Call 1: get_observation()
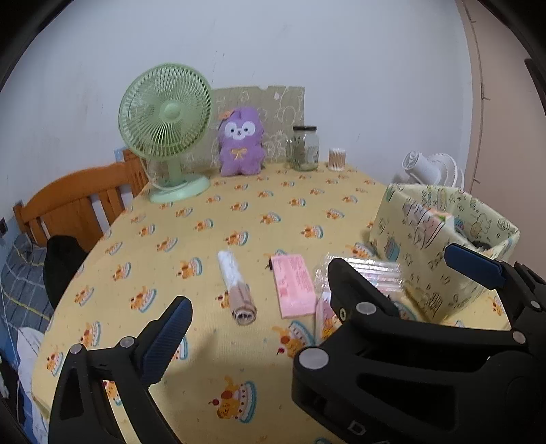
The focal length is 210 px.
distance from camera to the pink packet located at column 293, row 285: 22.3 centimetres
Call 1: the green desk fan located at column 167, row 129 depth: 34.3 centimetres
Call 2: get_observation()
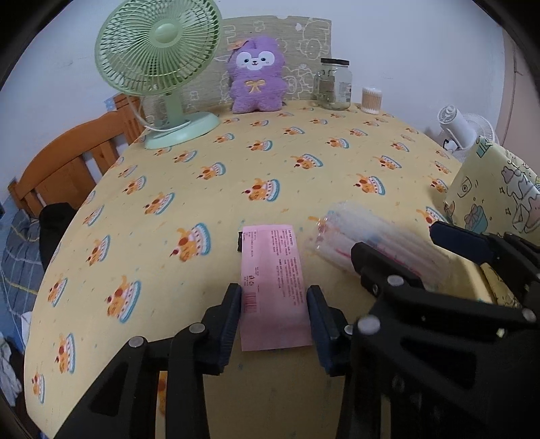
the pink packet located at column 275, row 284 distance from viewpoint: 12.6 centimetres
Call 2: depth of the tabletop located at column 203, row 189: 21.6 centimetres
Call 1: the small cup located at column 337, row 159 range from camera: 61.2 centimetres
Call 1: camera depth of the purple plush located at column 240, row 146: 55.4 centimetres
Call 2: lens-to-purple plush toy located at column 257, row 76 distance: 36.8 centimetres
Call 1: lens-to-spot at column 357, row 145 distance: 72.0 centimetres
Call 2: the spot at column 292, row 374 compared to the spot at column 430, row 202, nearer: the spot at column 292, row 374
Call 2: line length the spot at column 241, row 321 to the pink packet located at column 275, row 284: 3.1 centimetres
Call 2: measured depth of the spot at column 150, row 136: 35.0 centimetres
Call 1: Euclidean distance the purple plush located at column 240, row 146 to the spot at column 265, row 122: 15.9 centimetres
